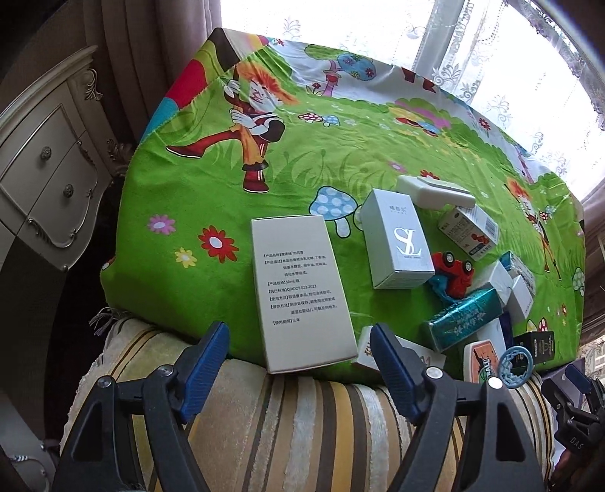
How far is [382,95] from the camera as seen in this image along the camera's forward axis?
40.2 cm

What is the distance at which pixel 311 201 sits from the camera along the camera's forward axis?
22.5 cm

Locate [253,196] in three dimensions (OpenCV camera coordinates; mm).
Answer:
(-44, -65, 222)

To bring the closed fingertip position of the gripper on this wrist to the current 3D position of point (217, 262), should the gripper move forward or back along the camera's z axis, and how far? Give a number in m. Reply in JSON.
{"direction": "forward", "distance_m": 0.048}

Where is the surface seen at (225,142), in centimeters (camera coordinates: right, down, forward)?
(-8.3, -13.7, 23.3)

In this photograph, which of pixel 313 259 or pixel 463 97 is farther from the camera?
pixel 463 97

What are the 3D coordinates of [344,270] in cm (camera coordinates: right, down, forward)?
(3.9, 0.7, 19.6)

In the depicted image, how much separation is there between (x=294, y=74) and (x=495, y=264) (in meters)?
0.465

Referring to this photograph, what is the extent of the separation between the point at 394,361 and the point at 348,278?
0.379 feet

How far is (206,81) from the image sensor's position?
21.1cm

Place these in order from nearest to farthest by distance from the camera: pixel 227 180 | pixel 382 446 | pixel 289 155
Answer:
pixel 382 446 < pixel 227 180 < pixel 289 155

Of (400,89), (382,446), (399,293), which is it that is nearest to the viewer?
(382,446)

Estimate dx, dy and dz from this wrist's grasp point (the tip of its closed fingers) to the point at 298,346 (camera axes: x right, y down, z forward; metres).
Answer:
(0.000, 0.009, -0.015)

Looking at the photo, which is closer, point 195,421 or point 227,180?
point 195,421

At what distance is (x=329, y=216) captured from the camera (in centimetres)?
21.9

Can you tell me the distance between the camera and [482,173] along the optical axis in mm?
326

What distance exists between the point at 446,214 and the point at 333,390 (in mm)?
212

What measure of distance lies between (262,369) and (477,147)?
0.617 m

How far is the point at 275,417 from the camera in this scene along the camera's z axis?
10.9 centimetres

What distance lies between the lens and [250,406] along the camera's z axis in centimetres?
11.4

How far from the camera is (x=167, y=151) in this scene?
0.184m

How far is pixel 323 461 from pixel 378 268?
0.146m

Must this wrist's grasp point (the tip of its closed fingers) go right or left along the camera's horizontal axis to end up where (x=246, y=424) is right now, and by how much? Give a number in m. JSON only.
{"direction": "left", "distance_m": 0.028}

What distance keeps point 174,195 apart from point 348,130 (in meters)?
0.260

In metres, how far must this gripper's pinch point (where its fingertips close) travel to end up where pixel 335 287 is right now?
0.029

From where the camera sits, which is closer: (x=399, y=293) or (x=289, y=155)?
(x=399, y=293)

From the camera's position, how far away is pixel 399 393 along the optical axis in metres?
0.072
